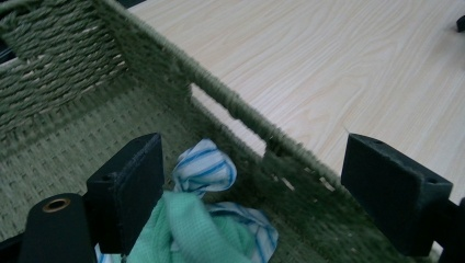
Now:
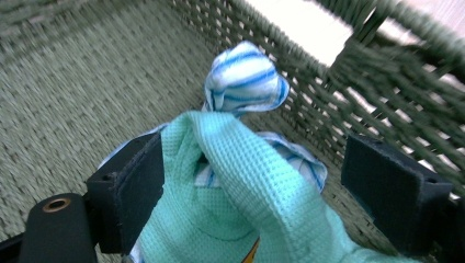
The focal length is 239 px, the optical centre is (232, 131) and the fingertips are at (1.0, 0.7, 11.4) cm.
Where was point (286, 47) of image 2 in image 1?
[233, 141]
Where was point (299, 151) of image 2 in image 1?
[254, 217]
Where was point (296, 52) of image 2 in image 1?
[240, 145]
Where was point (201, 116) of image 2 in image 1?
[171, 197]
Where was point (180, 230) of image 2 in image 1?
out of view
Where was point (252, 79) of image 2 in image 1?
[207, 171]
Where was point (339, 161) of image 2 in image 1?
[290, 221]
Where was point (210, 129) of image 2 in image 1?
[176, 210]
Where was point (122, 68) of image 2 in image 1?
[113, 148]
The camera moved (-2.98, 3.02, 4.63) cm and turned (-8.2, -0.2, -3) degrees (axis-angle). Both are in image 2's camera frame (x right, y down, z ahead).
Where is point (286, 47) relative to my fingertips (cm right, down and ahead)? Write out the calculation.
In image 1: (233, 141)
Lens distortion: small
With the camera's turn undone = (233, 141) rotated by (8.2, 0.2, 3) degrees = (234, 107)
Parallax in y = 107 - 47 = 60 px
Pixels from centre = 107 - 131 = -24 px
Depth = (focal length · move down - pixels from centre · move ahead) / parallax = (239 · 3.02 - (-24) · 4.63) / 60 = (721.78 - (-111.12)) / 60 = 832.9 / 60 = 13.9 cm
Right of the camera = (x - centre x) · depth / focal length = (286 - 232) · 13.9 / 239 = 3.1 cm
Down from the camera = (y - centre y) · depth / focal length = (47 - 131) · 13.9 / 239 = -4.9 cm
From the fingertips = (right, down, depth) - fingertips = (3.1, -4.9, 13.9) - (1.0, 0.7, 11.4) = (2.1, -5.6, 2.5) cm
Between the fingers? no
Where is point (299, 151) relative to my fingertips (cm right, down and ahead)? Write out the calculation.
In image 1: (254, 217)
Lens distortion: small
With the camera's turn undone = (254, 217) rotated by (8.2, 0.2, 3) degrees = (250, 181)
Parallax in x = 250 - 299 = -49 px
Pixels from centre = 250 - 232 = 18 px
Depth = (focal length · move right - pixels from centre · move ahead) / parallax = (239 · (-2.98) - 18 · 4.63) / (-49) = (-712.22 - 83.34) / (-49) = -795.56 / (-49) = 16.2 cm
Right of the camera = (x - centre x) · depth / focal length = (299 - 232) · 16.2 / 239 = 4.5 cm
Down from the camera = (y - centre y) · depth / focal length = (151 - 131) · 16.2 / 239 = 1.4 cm
From the fingertips = (right, down, depth) - fingertips = (4.5, 1.4, 16.2) - (1.0, 0.7, 11.4) = (3.5, 0.7, 4.8) cm
Between the fingers? no
